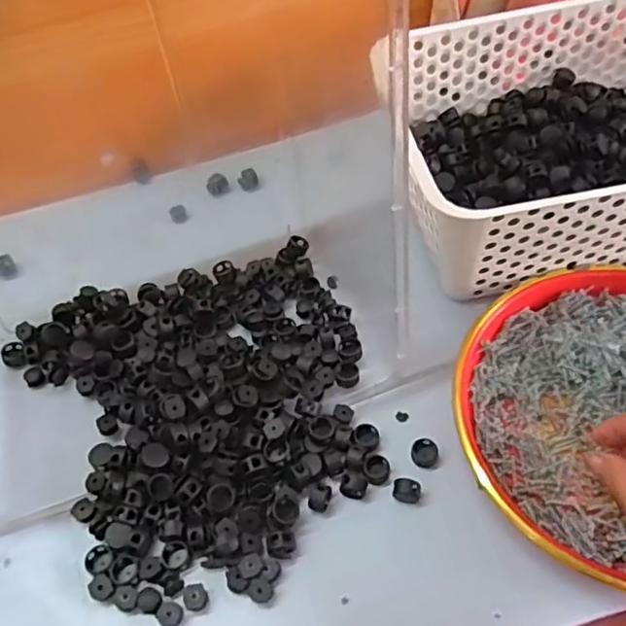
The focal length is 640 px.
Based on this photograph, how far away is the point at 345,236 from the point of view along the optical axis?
0.515 m

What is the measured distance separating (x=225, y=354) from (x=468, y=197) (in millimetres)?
224

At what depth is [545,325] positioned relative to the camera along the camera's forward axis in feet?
1.486

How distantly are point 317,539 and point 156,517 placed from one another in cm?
9.9

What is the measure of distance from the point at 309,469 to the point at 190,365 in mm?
114

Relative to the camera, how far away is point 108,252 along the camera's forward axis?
0.548m

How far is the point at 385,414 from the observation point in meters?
0.437

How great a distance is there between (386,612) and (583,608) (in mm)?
108

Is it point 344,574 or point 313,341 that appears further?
point 313,341

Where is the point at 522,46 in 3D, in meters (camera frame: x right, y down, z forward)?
(0.174, -0.221, 0.528)

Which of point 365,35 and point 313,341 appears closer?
point 313,341

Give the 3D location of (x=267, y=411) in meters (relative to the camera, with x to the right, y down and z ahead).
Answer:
(-0.030, 0.064, 0.417)

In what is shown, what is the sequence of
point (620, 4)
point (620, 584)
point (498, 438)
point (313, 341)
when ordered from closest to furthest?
point (620, 584)
point (498, 438)
point (313, 341)
point (620, 4)

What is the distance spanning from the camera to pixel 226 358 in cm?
45.2

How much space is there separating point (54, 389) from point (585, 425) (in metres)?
0.366

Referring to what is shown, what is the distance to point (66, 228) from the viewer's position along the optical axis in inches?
22.19

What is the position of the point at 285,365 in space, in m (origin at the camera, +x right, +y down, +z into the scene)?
(-0.019, 0.036, 0.442)

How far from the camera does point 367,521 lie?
1.293 ft

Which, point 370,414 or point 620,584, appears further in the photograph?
point 370,414

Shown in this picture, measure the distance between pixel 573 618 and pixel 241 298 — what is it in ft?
0.987

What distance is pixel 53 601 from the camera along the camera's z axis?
37.8cm

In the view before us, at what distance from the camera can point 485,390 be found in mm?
425

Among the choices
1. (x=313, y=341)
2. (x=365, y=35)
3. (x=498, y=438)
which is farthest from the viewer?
(x=365, y=35)
